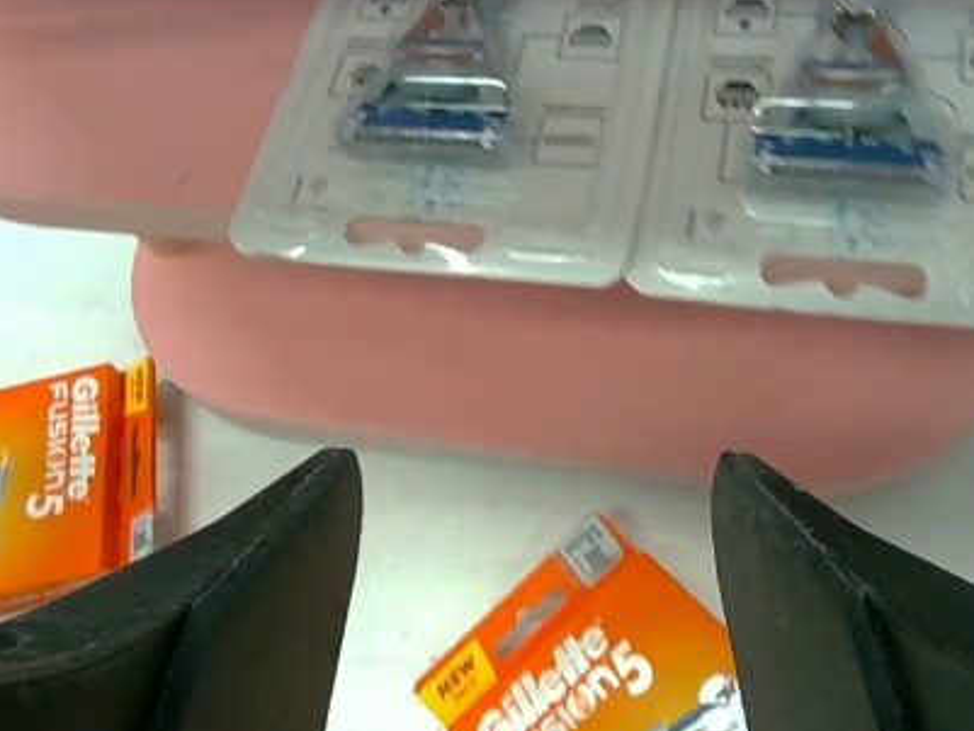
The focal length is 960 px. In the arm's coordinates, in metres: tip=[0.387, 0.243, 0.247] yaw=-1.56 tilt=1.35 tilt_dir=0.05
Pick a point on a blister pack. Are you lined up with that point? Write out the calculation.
Blister pack: pixel (873, 156)
Where the gripper would land if it went straight down: (635, 671)
Error right in the image ≈ 0.072 m
Error up in the image ≈ 0.085 m
Image right, in the arm's axes = (cos(yaw), sin(yaw)) = (cos(-1.56), sin(-1.56)) = (0.011, -1.000)
Image up, in the arm's axes = (-sin(yaw), cos(yaw)) = (1.000, 0.011)
Move = error right × image right + error up × image up = 0.072 × (0.011, -1.000) + 0.085 × (1.000, 0.011) = (0.086, -0.071) m
Goal = tip + move = (0.387, 0.243) + (0.086, -0.071) = (0.473, 0.172) m
Distance to move = √(0.086² + (-0.071)²) = 0.112 m
Lined up (within 0.02 m)? 0.112 ≥ 0.02, so no
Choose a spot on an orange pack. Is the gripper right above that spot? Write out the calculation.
Orange pack: pixel (586, 698)
Where the gripper would land if it went straight down: (635, 671)
Error right in the image ≈ -0.018 m
Error up in the image ≈ -0.009 m
Image right, in the arm's axes = (cos(yaw), sin(yaw)) = (cos(-1.56), sin(-1.56)) = (0.011, -1.000)
Image up, in the arm's axes = (-sin(yaw), cos(yaw)) = (1.000, 0.011)
Move = error right × image right + error up × image up = -0.018 × (0.011, -1.000) + (-0.009) × (1.000, 0.011) = (-0.009, 0.018) m
Goal = tip + move = (0.387, 0.243) + (-0.009, 0.018) = (0.378, 0.261) m
Distance to move = √((-0.009)² + 0.018²) = 0.02012 m
Lined up (within 0.02 m)? 0.02012 ≥ 0.02, so no
